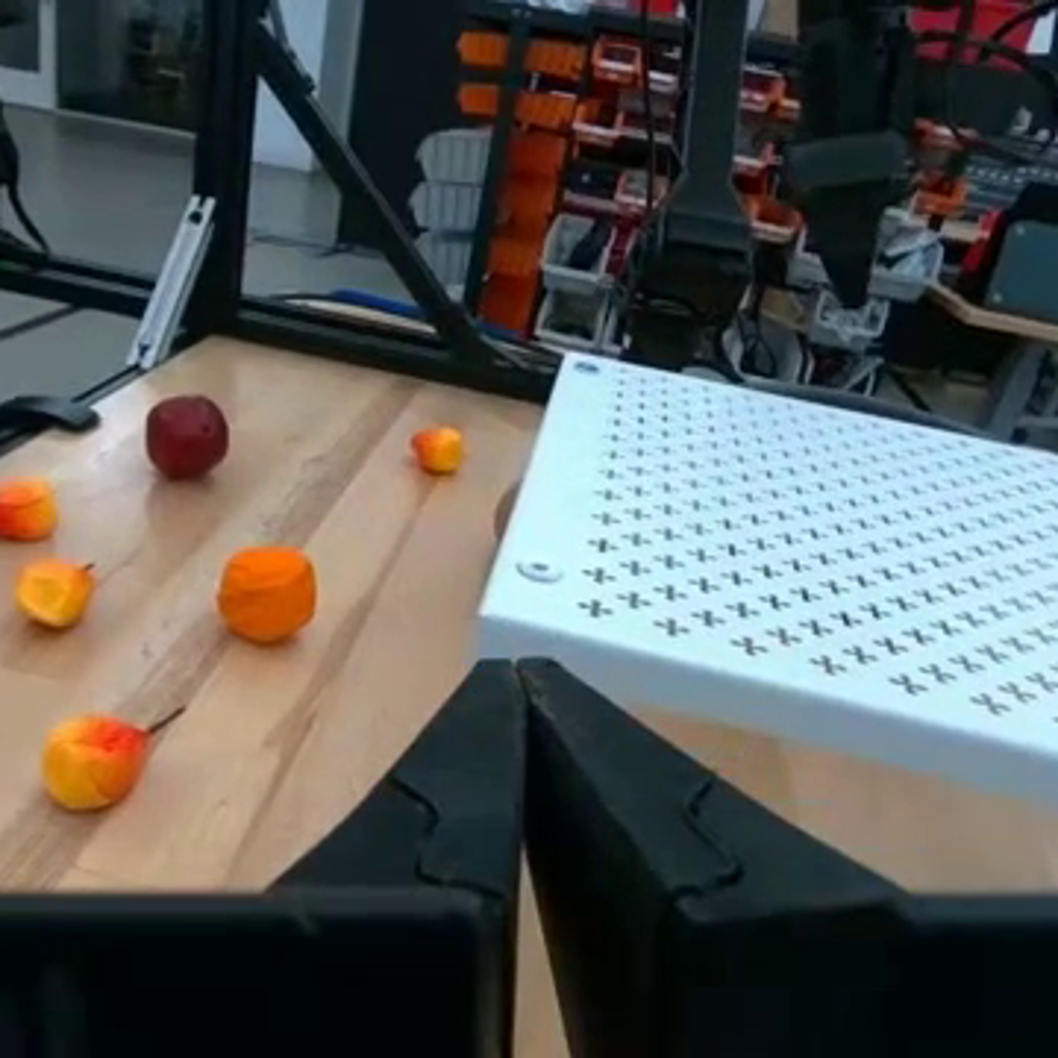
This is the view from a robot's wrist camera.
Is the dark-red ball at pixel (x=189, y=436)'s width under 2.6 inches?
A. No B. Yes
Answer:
B
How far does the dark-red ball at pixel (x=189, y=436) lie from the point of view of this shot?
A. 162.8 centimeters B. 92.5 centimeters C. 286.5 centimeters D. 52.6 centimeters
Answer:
D
